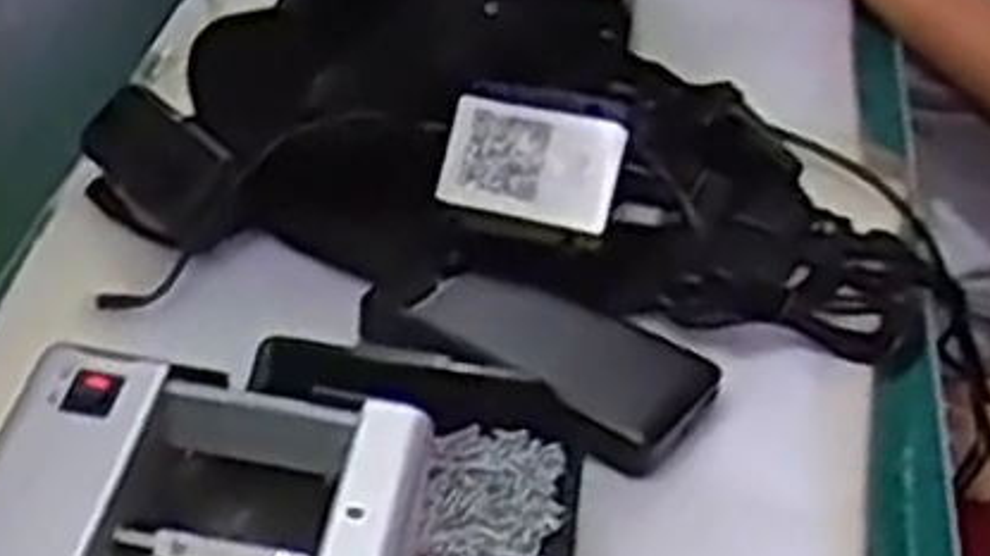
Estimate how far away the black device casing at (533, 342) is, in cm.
74.1
